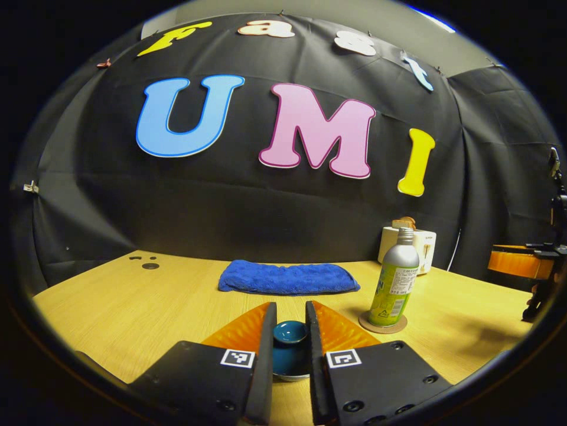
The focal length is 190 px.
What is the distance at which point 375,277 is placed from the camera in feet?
1.661

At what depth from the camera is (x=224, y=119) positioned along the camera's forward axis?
0.460m

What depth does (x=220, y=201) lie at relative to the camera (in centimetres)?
52.4

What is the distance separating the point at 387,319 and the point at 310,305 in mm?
215

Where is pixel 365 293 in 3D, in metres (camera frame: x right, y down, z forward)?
(0.198, 0.222, 0.391)

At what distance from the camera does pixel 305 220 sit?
0.583 meters

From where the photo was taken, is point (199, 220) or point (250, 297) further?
point (199, 220)

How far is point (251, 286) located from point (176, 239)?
1.040 ft

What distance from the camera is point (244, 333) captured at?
0.286ft

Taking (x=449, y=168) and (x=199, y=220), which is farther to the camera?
(x=449, y=168)

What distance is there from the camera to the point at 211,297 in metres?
0.347

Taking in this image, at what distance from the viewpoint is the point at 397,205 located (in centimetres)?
62.4

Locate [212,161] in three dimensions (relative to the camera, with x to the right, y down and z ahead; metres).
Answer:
(-0.200, -0.165, 0.487)

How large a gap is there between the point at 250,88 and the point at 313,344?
0.638m

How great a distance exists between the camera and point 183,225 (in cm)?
52.2

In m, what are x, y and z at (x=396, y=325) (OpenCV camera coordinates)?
(0.199, 0.224, 0.234)

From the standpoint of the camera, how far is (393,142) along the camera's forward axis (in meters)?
0.572

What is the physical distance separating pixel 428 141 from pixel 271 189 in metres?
0.700

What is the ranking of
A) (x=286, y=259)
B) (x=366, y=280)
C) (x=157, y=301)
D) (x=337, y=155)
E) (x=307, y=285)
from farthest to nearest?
(x=286, y=259) > (x=337, y=155) > (x=366, y=280) > (x=307, y=285) > (x=157, y=301)

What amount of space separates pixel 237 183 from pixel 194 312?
0.388 m

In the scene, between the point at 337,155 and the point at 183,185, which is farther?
the point at 337,155

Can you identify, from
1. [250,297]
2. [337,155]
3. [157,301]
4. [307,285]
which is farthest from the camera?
[337,155]

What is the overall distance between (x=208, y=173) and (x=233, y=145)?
111 mm
